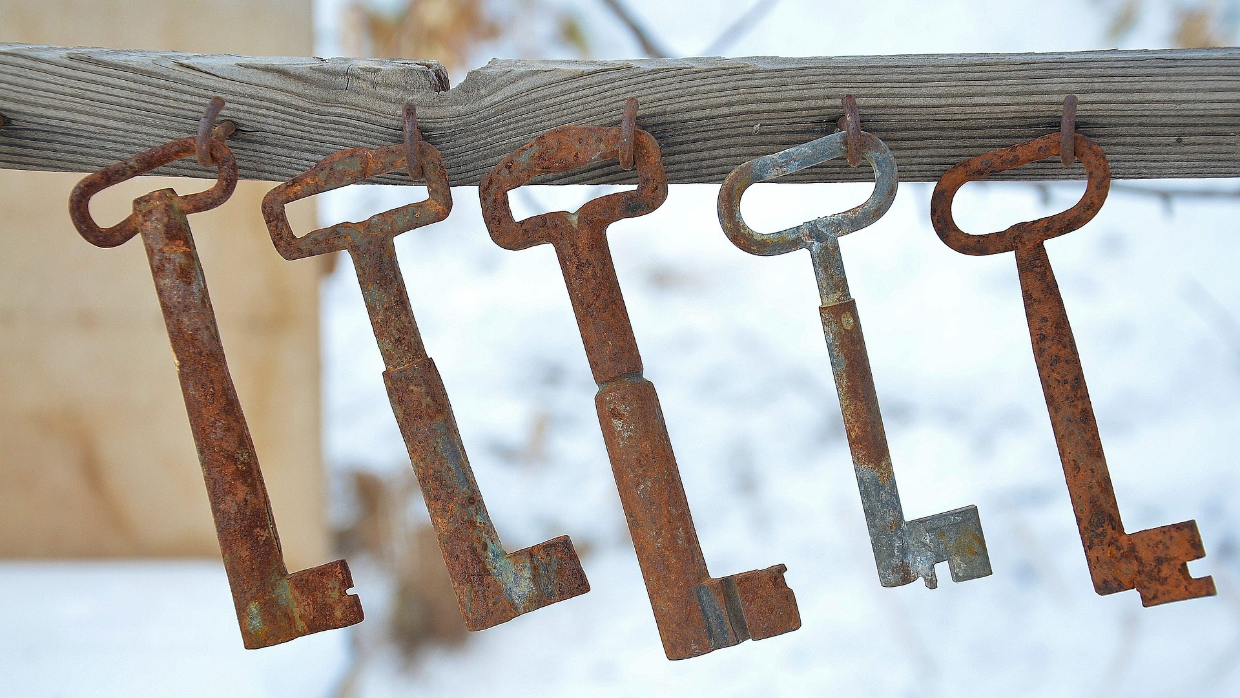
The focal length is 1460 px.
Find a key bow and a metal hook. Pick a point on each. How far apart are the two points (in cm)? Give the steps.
Key bow: at (563, 160), depth ≈ 32.8 cm
Metal hook: at (412, 142), depth ≈ 33.2 cm
Difference across the image ≈ 3.5 cm
Depth difference = 33.2 − 32.8 = 0.4 cm
Distance = √(difference across the image² + depth difference²) = √(3.5² + 0.4²) = 3.5 cm
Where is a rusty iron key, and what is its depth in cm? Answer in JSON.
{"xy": [635, 397], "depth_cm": 32.7}
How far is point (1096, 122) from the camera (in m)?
0.338
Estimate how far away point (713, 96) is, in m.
0.336
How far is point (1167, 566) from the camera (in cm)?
31.9
